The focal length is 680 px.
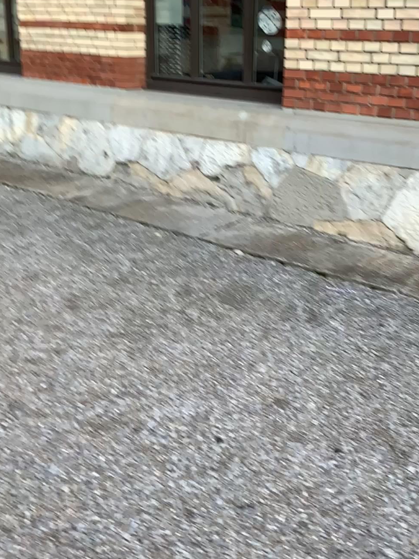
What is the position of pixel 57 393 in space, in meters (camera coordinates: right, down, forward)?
(-0.63, 0.47, 2.92)

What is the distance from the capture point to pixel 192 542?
217 centimetres

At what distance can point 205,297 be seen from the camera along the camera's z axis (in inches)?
152

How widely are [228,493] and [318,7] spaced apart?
3511 millimetres

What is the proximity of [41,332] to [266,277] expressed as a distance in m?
1.39

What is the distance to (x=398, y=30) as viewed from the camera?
4277 millimetres

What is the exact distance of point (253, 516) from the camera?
2.27 metres

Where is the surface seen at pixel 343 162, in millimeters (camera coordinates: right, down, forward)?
(939, -817, 4691)

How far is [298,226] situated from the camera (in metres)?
4.90

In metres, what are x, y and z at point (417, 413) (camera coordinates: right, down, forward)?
(0.85, 0.54, 2.81)

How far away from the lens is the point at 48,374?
307 cm

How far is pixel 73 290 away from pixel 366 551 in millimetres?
2303

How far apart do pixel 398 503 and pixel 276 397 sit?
728mm

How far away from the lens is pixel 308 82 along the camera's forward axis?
15.8ft

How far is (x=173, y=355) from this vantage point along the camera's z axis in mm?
3244

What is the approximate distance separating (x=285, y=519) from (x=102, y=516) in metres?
0.59

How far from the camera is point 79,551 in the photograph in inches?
83.8

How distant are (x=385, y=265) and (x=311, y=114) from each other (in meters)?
1.30
